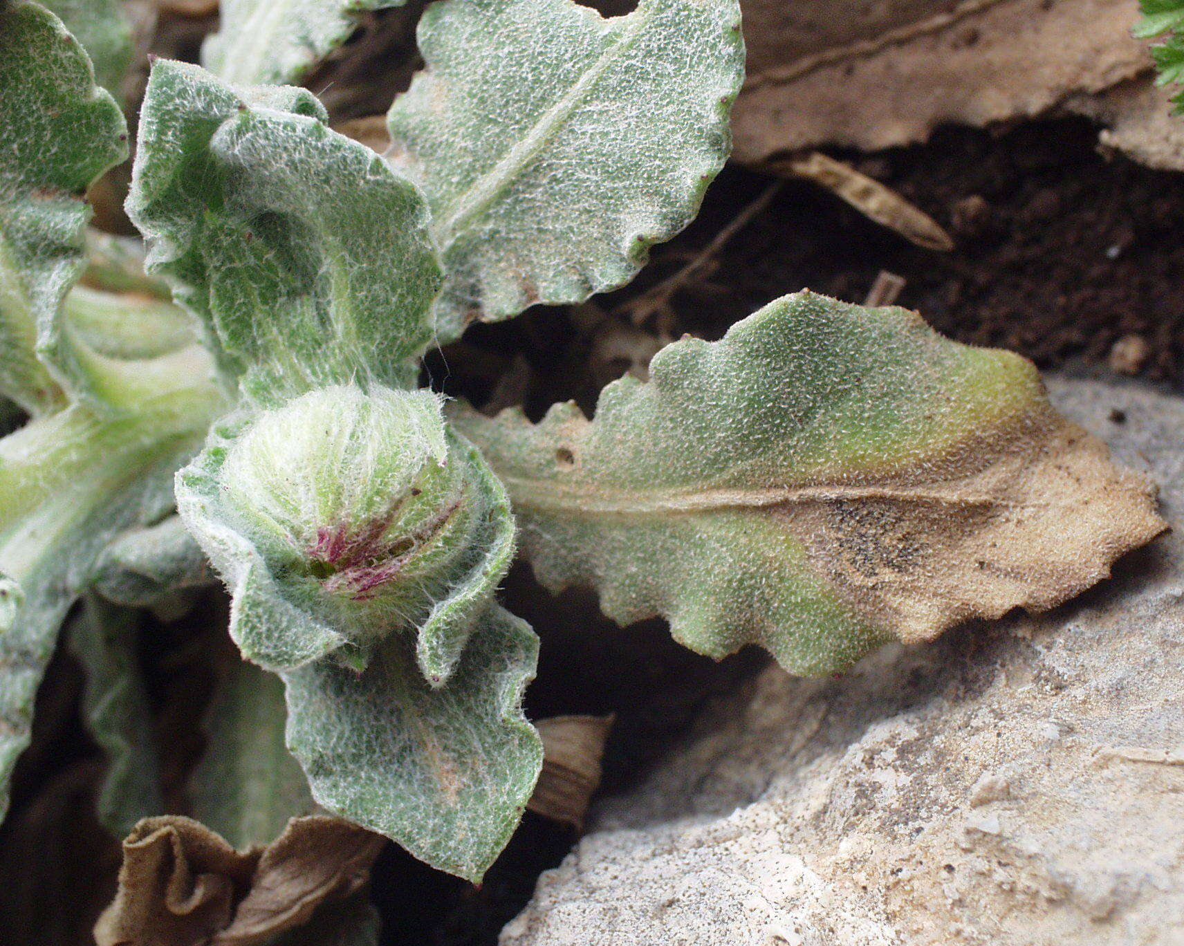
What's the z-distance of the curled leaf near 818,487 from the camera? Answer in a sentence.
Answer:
The curled leaf near 818,487 sits about 9.2 cm away.
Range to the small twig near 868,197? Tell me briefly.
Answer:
Approximately 11.1 cm.
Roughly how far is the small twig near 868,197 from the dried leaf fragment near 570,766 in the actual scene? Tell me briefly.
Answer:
Close to 4.5 cm.
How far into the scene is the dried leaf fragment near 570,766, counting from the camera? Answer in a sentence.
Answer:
The camera is 10.1 cm from the dried leaf fragment near 570,766.
